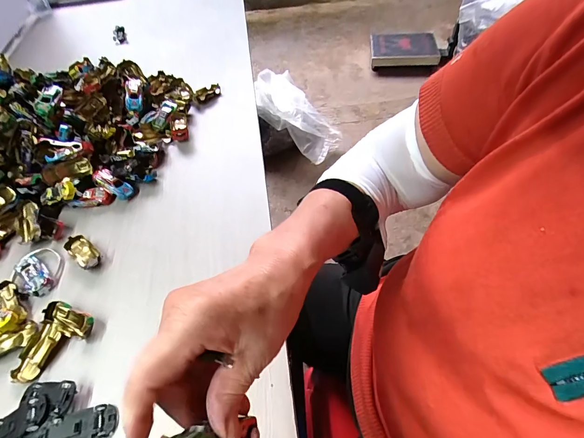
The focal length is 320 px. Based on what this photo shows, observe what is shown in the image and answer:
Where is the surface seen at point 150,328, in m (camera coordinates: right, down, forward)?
(-0.168, 0.130, 0.378)

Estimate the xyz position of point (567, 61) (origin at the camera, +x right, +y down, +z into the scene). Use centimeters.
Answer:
(14.6, -8.4, 17.0)

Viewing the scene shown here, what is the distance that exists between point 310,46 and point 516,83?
5.767 ft

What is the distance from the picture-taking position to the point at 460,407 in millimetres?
214

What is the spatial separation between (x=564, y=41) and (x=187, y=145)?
497mm

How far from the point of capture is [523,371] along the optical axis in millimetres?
179

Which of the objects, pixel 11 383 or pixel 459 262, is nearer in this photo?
pixel 459 262

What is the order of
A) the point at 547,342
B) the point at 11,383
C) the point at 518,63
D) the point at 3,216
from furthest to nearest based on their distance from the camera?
the point at 3,216
the point at 11,383
the point at 518,63
the point at 547,342

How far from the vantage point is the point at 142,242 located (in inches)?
17.12

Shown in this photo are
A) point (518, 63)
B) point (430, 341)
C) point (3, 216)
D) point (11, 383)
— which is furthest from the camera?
point (3, 216)

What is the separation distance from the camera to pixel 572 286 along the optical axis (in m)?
0.165

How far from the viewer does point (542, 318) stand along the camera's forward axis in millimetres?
174

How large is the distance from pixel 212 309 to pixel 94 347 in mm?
280

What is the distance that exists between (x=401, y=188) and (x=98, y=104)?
0.519 meters

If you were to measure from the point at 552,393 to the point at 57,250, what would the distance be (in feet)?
1.737

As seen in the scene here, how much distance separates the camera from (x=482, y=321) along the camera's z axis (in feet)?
0.651

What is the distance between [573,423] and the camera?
158 millimetres

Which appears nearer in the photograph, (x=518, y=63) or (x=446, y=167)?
(x=518, y=63)

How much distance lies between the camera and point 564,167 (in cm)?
17.0

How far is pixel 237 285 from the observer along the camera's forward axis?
0.187 meters

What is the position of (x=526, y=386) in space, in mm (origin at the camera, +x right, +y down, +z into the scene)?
(130, 93, 177)

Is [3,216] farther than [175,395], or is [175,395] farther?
[3,216]

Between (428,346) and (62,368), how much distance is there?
1.227ft
